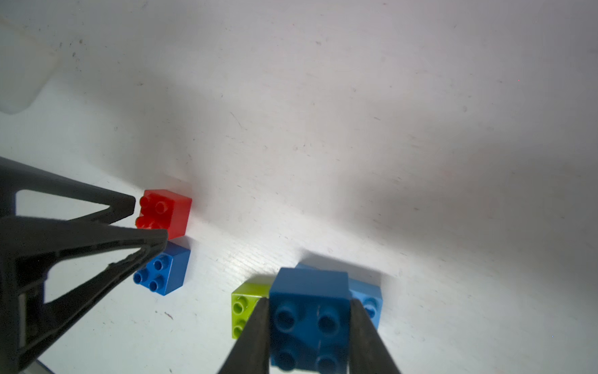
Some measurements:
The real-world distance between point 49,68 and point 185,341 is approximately 287 millimeters.
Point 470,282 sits 150 millimeters from the camera.
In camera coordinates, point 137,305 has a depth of 213 millimeters.
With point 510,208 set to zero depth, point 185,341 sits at 57 millimeters.
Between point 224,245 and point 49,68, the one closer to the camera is point 224,245.
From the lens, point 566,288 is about 138 millimeters away.
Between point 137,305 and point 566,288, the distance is 325 millimeters.
